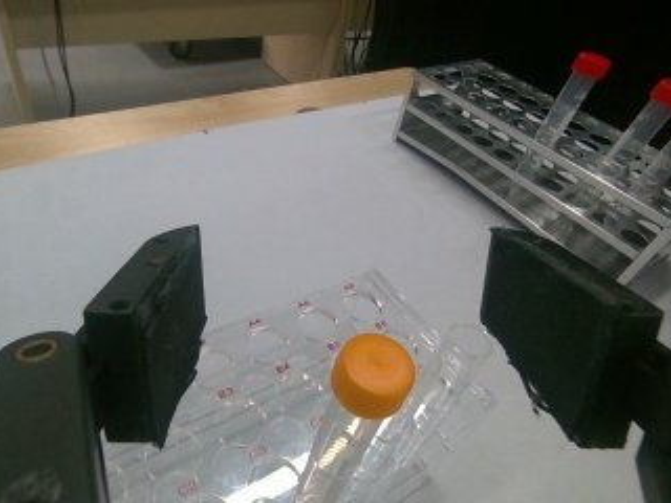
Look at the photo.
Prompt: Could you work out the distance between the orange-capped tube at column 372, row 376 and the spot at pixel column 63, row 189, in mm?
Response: 303 mm

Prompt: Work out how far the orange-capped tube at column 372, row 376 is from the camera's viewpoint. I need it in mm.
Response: 118 mm

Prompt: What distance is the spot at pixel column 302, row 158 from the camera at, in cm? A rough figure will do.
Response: 42 cm

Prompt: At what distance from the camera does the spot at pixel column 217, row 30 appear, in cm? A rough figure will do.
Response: 156 cm

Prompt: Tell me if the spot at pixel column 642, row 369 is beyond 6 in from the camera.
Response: no

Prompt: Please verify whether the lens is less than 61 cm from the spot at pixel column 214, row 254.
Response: yes

